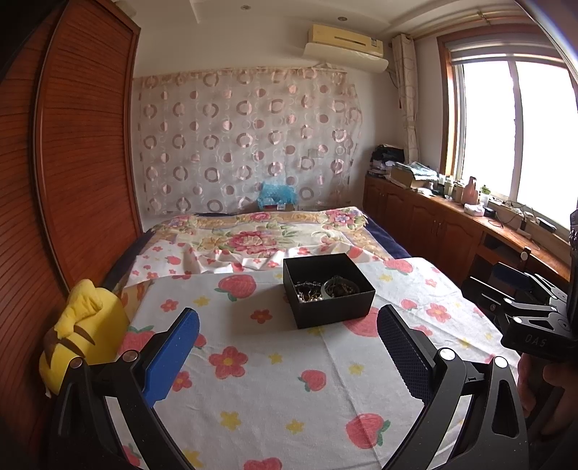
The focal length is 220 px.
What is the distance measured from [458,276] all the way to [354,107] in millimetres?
1827

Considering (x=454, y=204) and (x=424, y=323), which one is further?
(x=454, y=204)

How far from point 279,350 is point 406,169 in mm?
1818

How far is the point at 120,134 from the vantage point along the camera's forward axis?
830mm

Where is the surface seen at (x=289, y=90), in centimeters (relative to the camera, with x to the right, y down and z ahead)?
(0.8, -147.1, 173.4)

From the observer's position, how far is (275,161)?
2053 mm

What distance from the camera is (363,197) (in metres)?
2.347

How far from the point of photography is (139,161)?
1.718 metres

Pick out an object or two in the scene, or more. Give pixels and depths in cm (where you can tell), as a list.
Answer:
- yellow plush toy (85, 325)
- floral blanket (260, 235): 128.4 cm
- wooden wardrobe (72, 163)
- black open box (327, 289): 38.2 cm

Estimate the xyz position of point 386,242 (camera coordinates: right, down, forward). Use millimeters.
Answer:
(573, -18, 1220)

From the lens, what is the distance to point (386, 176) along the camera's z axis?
197.2 cm

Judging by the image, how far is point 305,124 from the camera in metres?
1.914

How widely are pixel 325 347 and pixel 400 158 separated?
7.316 ft

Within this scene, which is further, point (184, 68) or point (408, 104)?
point (408, 104)

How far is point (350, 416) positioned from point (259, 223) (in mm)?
1293

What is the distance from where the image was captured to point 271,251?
1105 mm

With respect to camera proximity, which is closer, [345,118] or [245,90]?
[245,90]

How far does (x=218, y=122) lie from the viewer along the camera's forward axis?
1755 millimetres
